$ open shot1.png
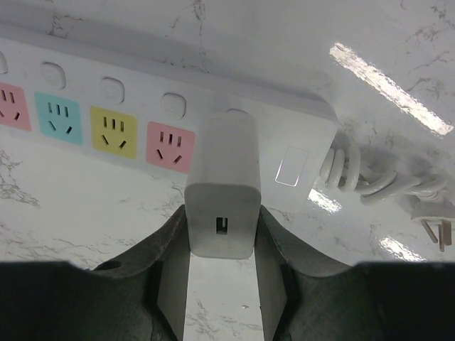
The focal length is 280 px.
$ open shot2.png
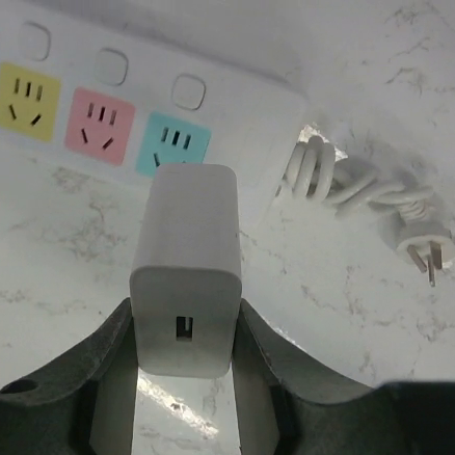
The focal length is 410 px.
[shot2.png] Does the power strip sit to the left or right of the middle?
Left.
